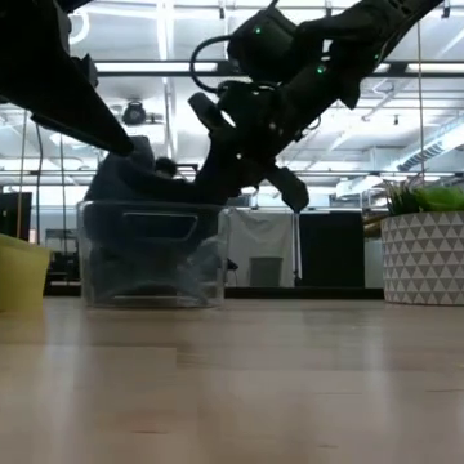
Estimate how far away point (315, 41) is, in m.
0.45
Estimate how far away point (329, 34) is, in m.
0.44
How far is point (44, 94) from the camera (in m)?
0.23
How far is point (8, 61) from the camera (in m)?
0.22
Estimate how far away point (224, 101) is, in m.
0.42
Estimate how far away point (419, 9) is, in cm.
43.7
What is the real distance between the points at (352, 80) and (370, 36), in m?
0.04
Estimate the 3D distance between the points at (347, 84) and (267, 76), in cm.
8.9
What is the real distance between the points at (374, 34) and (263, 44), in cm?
11.1
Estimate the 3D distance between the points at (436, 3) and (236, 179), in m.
0.28
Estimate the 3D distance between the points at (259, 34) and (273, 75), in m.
0.05
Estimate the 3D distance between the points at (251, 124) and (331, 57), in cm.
15.4
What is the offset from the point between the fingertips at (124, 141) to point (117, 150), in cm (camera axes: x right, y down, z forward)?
-0.6, 0.2, 1.7
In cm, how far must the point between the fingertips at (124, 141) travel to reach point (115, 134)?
2.1
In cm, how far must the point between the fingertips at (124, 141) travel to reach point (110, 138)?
2.2
